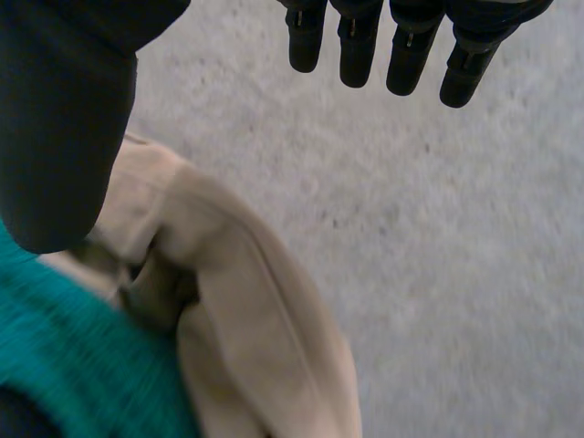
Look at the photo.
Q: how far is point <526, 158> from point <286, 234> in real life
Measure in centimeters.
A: 38.5 cm.
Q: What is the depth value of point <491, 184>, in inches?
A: 21.5 in.
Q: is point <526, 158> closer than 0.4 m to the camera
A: No.
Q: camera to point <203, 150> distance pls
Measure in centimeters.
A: 53.8 cm.
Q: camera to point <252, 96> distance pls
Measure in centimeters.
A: 52.9 cm.
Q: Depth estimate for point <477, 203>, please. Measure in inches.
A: 21.7 in.
